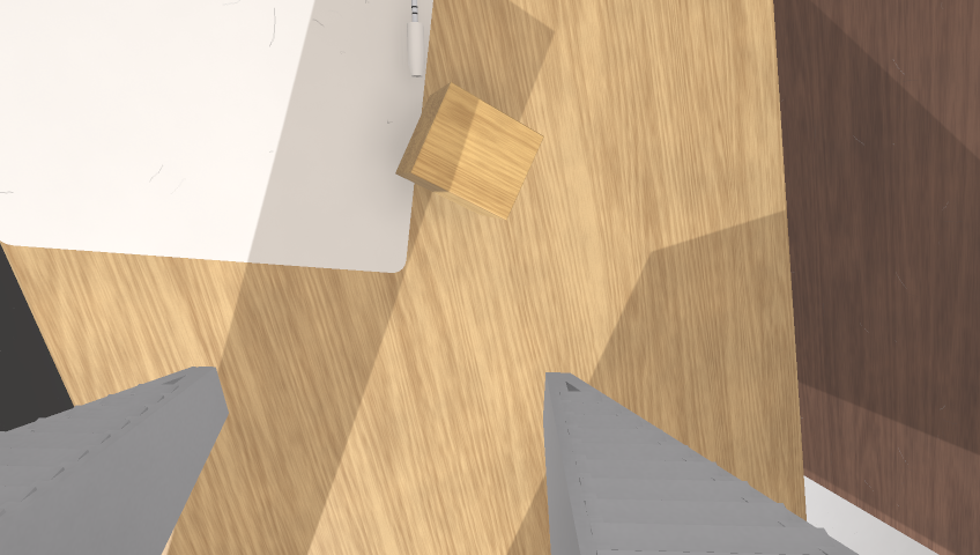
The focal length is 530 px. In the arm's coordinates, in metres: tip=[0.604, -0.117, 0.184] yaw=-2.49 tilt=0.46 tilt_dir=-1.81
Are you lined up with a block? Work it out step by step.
Block: pixel (469, 153)
Going straight down, the gripper lands at: (325, 249)
Offset right in the image ≈ 0.077 m
Offset up in the image ≈ 0.057 m
Image right, in the arm's axes = (cos(yaw), sin(yaw)) = (cos(-2.49), sin(-2.49)) = (-0.795, -0.606)
Image up, in the arm's axes = (-sin(yaw), cos(yaw)) = (0.606, -0.795)
Move = offset right · image right + offset up · image up = 0.077 · (-0.795, -0.606) + 0.057 · (0.606, -0.795) = (-0.027, -0.092) m
Target = tip + move = (0.604, -0.117) + (-0.027, -0.092) = (0.577, -0.209) m
Distance to move = √((-0.027)² + (-0.092)²) = 0.096 m
Lined up (within 0.02 m)? 0.096 ≥ 0.02, so no
